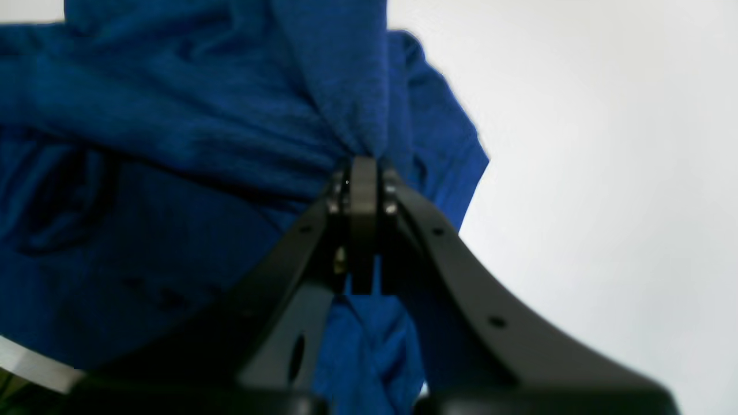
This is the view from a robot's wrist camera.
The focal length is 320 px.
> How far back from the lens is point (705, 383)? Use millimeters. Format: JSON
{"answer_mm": 221}
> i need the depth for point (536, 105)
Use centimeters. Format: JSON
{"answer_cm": 19.5}
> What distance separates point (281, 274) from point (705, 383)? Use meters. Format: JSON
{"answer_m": 0.321}
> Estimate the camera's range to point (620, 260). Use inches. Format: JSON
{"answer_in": 8.2}
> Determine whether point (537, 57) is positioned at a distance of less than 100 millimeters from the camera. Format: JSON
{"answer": false}
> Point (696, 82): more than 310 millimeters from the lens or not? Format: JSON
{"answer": false}
